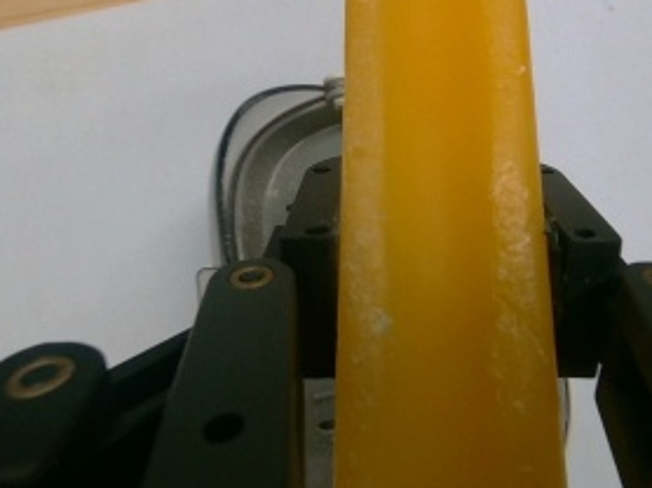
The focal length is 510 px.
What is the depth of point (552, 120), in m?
0.209
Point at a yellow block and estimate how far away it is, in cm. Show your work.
Position in the image: (446, 346)
Edges: (343, 214), (542, 214)
Size in pixels = 542 - 343 = 199 px
Real size ~ 3.0 cm
Depth = focal length * real size / size in pixels = 510 * 3.0 / 199 = 7.7 cm
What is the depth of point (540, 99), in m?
0.211
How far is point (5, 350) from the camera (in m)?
0.157
